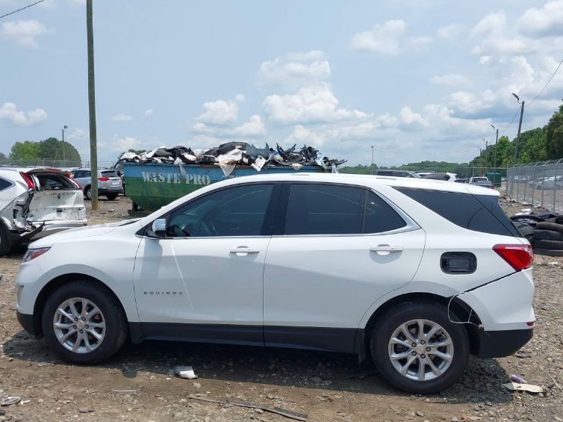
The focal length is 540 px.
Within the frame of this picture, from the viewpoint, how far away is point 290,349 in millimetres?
5311

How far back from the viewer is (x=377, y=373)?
480 cm

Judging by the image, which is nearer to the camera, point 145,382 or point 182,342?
point 145,382

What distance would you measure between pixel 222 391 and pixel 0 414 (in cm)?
165

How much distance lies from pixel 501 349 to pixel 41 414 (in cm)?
358

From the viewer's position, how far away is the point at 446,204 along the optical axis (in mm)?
4548

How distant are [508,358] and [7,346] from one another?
16.2 feet

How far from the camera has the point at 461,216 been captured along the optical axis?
4.49 meters

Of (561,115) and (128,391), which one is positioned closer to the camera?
(128,391)

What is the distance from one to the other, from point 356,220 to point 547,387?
2216mm

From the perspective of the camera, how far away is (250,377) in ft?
15.3

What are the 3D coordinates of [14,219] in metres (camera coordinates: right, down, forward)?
(-4.75, 0.16, 9.46)

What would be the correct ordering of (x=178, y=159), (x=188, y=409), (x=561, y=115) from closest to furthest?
(x=188, y=409) < (x=178, y=159) < (x=561, y=115)

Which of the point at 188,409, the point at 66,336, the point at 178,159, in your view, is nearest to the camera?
the point at 188,409

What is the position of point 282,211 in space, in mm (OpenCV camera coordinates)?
(10, 7, 4685)

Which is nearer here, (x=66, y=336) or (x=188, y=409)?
(x=188, y=409)

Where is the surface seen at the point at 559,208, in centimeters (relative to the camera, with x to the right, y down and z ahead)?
(1045, -11, 2027)

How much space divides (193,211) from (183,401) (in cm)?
165

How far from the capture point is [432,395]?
4.37m

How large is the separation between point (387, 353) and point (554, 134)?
59955mm

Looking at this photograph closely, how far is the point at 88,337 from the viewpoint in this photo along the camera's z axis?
4.77 m

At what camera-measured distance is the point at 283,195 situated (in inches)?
187

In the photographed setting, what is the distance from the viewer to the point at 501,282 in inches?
168
